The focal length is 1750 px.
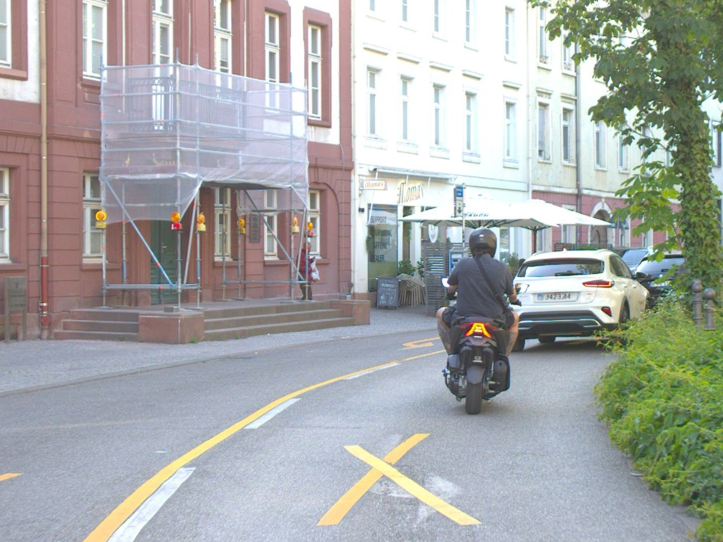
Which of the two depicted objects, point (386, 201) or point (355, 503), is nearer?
point (355, 503)

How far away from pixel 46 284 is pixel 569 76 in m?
33.1

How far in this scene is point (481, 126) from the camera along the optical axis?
52.5 m

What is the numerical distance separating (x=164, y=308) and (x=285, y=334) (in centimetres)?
241

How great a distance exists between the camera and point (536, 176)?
57.4 m

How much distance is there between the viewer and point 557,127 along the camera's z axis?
197 feet

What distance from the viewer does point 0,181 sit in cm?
3046

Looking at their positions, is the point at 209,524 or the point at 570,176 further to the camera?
the point at 570,176

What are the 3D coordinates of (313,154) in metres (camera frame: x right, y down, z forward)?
(-0.98, -2.42, 36.42)

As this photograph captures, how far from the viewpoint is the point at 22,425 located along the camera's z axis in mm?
16117

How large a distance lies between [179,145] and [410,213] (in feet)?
48.3

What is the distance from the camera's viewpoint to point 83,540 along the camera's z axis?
9.14 m

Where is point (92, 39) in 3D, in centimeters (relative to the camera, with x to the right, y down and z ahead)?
(-490, -418, 3182)

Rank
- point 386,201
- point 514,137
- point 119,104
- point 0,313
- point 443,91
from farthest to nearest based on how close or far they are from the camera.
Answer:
point 514,137 > point 443,91 > point 386,201 > point 119,104 > point 0,313

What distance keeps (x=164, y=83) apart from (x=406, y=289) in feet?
48.1

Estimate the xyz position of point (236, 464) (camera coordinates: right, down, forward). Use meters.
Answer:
(-0.89, 1.37, 12.48)

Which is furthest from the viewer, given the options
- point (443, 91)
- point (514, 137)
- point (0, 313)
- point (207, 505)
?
point (514, 137)

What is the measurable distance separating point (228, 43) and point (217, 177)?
524 cm

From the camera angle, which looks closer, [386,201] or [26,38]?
[26,38]

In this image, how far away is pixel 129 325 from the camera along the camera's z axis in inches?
1222

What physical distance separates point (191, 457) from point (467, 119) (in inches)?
1528

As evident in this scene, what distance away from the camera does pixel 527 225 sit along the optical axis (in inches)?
1839

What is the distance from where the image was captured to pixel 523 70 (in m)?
56.2
